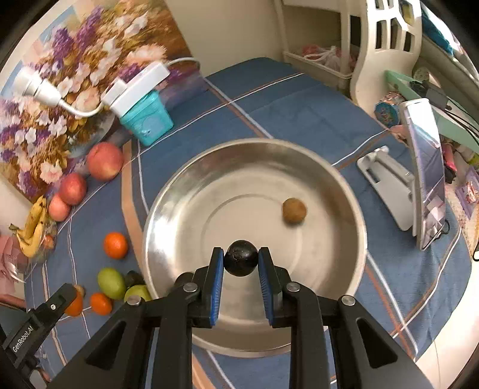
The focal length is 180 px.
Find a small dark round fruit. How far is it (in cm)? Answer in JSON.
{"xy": [241, 260], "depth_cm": 12.2}
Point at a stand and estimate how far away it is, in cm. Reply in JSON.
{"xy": [394, 185], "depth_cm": 17.5}
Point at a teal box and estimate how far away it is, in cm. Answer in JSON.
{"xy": [148, 120], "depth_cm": 27.4}
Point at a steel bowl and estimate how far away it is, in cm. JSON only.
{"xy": [186, 191], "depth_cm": 22.8}
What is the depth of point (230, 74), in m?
0.370
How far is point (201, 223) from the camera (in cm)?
22.1
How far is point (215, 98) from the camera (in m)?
0.327
